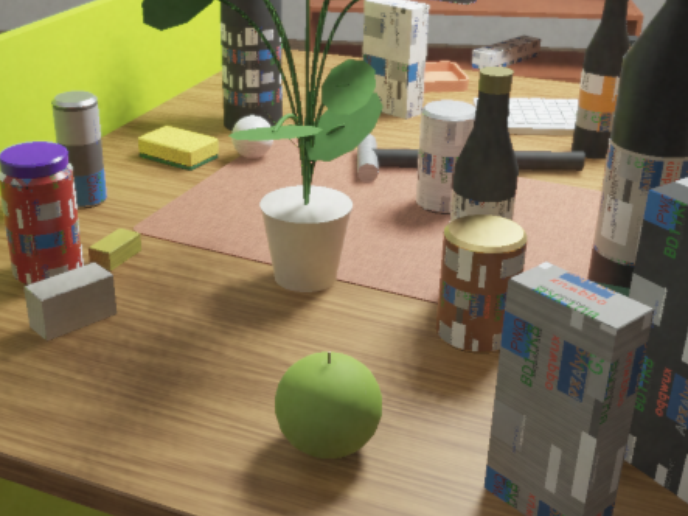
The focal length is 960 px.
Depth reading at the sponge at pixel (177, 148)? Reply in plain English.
1.269 meters, roughly.
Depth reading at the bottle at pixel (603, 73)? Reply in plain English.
That's 1.286 meters.
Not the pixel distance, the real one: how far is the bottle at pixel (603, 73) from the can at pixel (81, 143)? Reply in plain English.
About 0.676 meters, straight-line.
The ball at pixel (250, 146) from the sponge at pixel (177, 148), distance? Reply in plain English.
approx 0.097 meters
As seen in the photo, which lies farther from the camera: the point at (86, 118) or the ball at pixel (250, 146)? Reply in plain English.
the ball at pixel (250, 146)
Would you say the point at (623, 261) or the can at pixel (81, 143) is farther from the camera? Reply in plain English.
The can at pixel (81, 143) is further away.
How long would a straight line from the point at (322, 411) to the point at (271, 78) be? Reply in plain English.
It comes to 0.770 meters.
